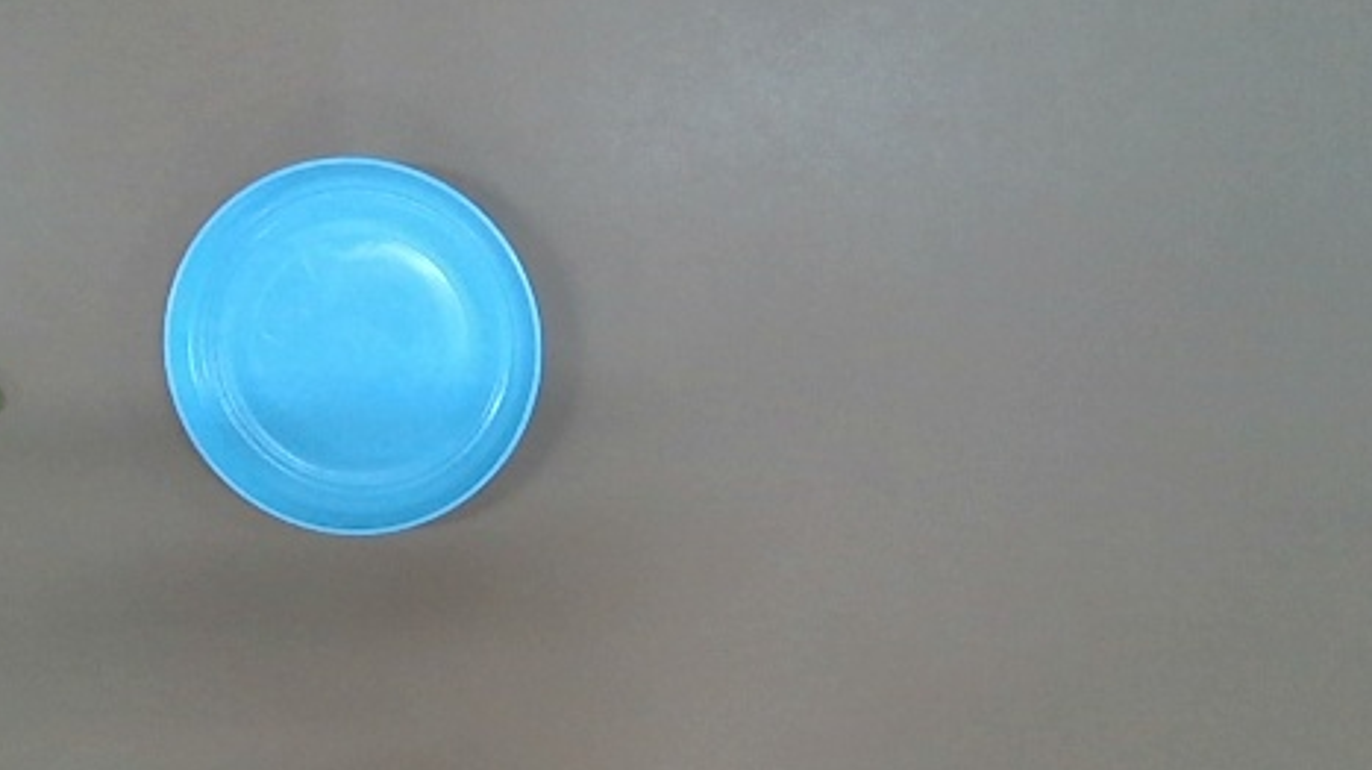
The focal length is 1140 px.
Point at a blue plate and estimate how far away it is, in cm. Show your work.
Location: (351, 348)
Opposite edges: (163, 348), (542, 348)
Apparent size = 542 − 163 = 379 px
Real size ≈ 19.8 cm
Distance = focal length × real size ÷ apparent size = 1140 × 19.8 ÷ 379 = 59.6 cm
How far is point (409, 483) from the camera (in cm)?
61.7
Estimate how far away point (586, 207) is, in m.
0.603
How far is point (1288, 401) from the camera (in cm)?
60.1
